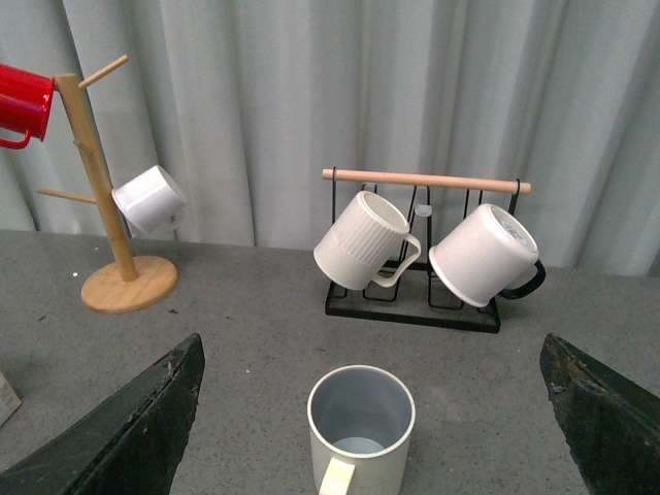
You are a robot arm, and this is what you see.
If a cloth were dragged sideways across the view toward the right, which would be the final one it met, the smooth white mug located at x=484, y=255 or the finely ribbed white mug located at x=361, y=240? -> The smooth white mug
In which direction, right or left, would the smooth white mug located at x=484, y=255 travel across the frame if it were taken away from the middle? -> Right
